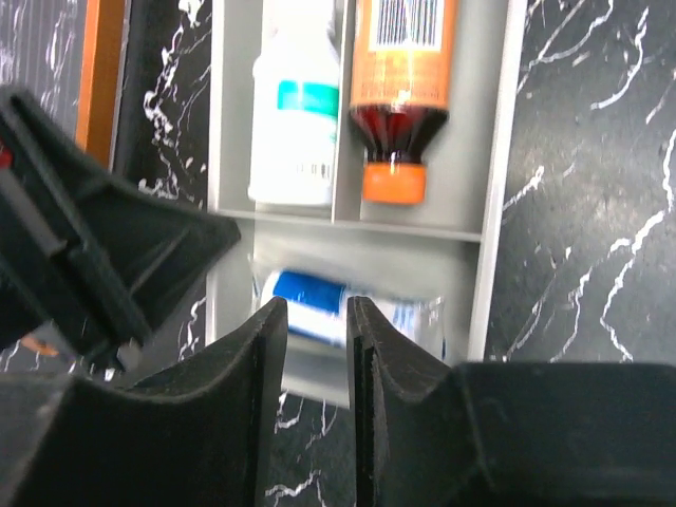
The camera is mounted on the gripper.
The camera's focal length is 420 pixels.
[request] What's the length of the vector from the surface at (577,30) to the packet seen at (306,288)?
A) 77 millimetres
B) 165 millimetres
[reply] B) 165 millimetres
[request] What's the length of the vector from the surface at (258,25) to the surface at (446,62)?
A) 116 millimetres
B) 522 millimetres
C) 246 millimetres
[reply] A) 116 millimetres
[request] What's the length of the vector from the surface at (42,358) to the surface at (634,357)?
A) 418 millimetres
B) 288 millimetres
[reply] A) 418 millimetres
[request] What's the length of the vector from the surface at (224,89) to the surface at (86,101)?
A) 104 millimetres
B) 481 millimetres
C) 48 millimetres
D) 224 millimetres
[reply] A) 104 millimetres
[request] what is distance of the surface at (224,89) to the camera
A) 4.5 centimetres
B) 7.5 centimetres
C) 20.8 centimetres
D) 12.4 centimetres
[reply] C) 20.8 centimetres
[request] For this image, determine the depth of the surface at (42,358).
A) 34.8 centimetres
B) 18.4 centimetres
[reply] A) 34.8 centimetres
